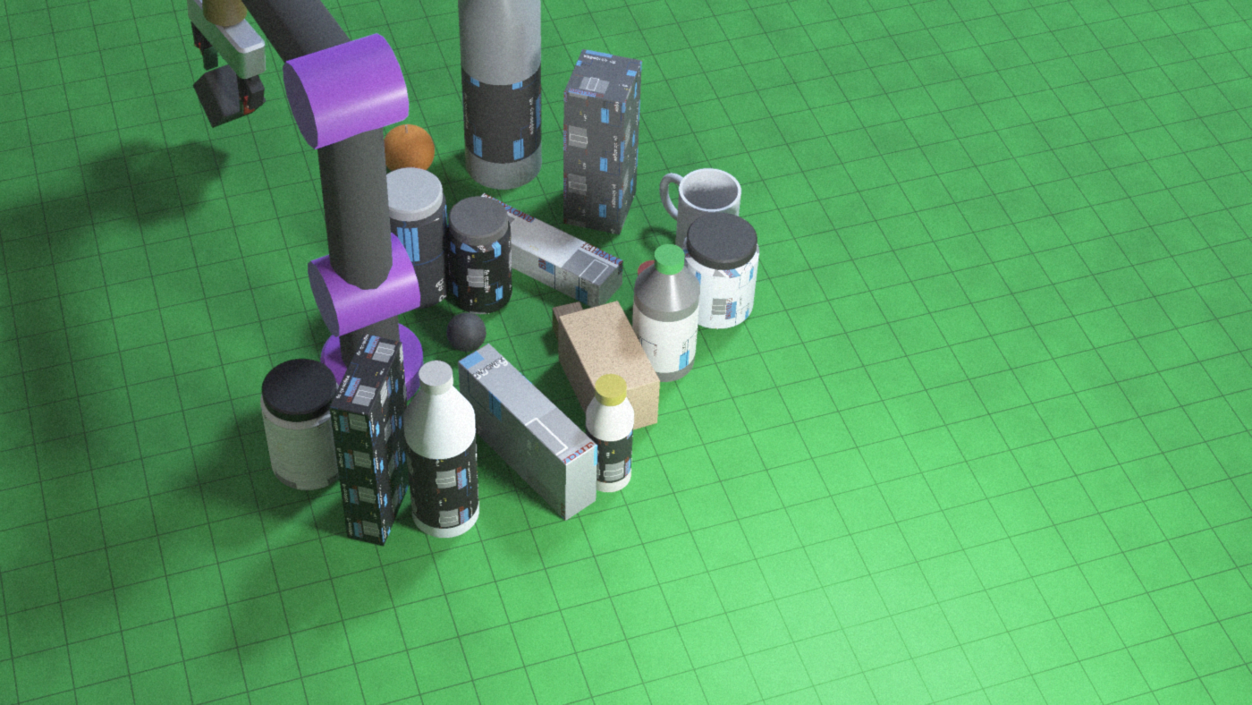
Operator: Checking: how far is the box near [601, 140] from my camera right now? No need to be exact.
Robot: Roughly 2.0m
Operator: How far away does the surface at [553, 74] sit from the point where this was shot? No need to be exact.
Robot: Roughly 2.3m
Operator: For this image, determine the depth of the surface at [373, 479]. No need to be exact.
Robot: Roughly 1.8m
